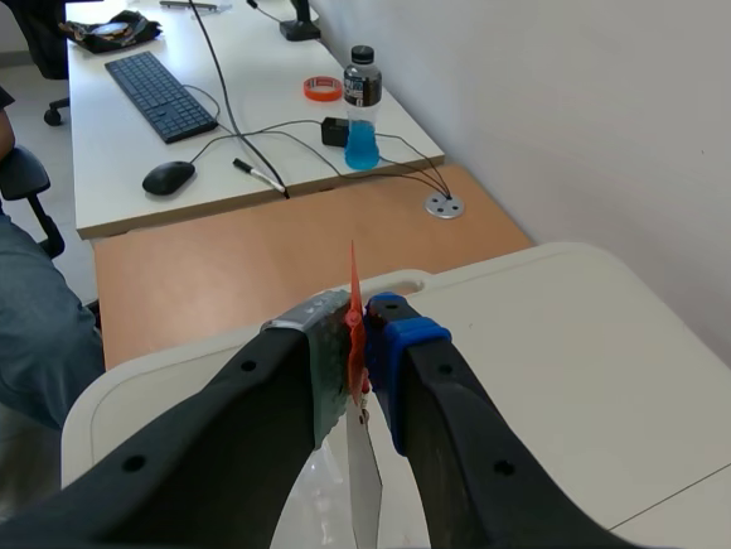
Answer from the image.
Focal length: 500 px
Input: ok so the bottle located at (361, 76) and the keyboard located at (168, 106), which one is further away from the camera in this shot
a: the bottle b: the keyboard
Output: b
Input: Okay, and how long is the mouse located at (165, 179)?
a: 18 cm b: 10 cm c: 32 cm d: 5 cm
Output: b
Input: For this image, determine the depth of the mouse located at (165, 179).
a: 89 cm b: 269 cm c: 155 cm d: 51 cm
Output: a
